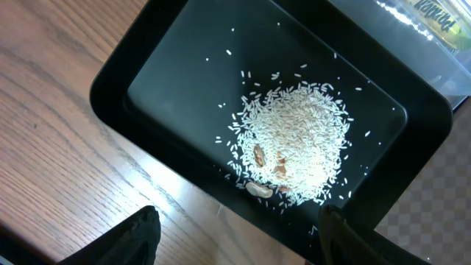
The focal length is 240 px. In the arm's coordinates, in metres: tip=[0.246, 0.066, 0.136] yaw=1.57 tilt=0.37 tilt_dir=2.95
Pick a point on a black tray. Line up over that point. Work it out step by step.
Black tray: at (160, 88)
Where the gripper would land: (225, 153)
Offset right in the image ≈ -0.063 m
Offset up in the image ≈ 0.063 m
Image right, in the arm's axes = (cos(yaw), sin(yaw)) = (cos(1.57), sin(1.57)) = (0.001, 1.000)
Image up, in the arm's axes = (-sin(yaw), cos(yaw)) = (-1.000, 0.001)
Move = offset right × image right + offset up × image up = -0.063 × (0.001, 1.000) + 0.063 × (-1.000, 0.001) = (-0.063, -0.063) m
Goal = tip + move = (0.246, 0.066) + (-0.063, -0.063) = (0.183, 0.003) m
Length of the move = √((-0.063)² + (-0.063)²) = 0.089 m
Already lined up (within 0.02 m)? 0.089 ≥ 0.02, so no
